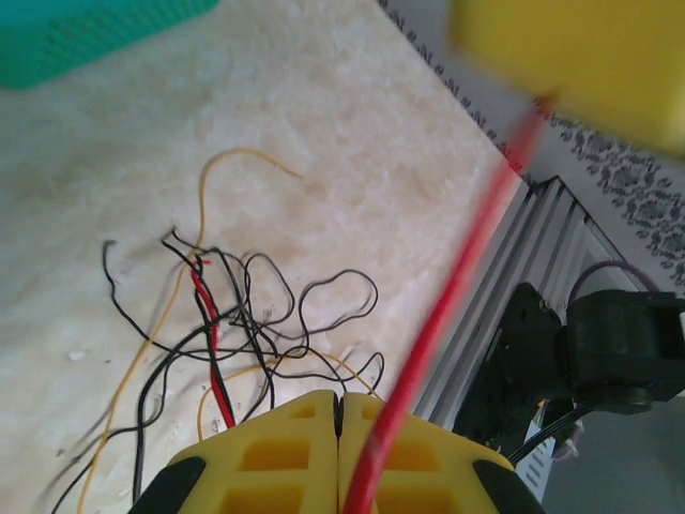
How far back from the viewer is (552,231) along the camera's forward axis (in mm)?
543

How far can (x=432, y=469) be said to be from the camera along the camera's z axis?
0.217 ft

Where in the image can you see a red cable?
[460,268]

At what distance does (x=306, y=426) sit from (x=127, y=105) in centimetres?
30.6

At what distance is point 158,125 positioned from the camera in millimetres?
310

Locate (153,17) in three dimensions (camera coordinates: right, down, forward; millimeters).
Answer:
(-127, -169, 290)

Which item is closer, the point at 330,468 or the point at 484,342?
the point at 330,468

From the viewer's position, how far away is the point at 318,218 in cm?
35.8

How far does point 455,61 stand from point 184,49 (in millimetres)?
382

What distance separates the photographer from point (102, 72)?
30.1cm

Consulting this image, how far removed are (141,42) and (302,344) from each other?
0.264 metres

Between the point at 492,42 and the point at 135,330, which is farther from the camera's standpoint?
the point at 135,330

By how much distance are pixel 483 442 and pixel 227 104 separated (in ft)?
1.188

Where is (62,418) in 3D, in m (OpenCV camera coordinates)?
(-0.149, 0.086, 0.227)

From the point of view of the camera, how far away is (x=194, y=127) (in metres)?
0.325

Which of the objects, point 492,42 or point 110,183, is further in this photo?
point 110,183

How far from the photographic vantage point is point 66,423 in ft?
0.745

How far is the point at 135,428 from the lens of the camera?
0.796 ft
